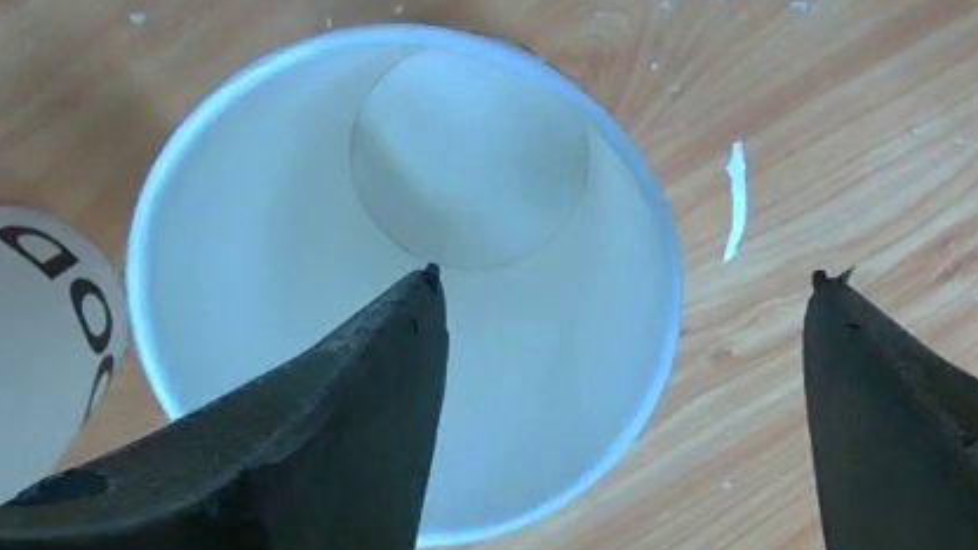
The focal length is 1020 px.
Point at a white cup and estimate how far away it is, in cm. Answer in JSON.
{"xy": [398, 146], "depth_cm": 26.3}
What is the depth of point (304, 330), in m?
0.204
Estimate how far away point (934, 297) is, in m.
0.288
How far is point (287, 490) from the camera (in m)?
0.079
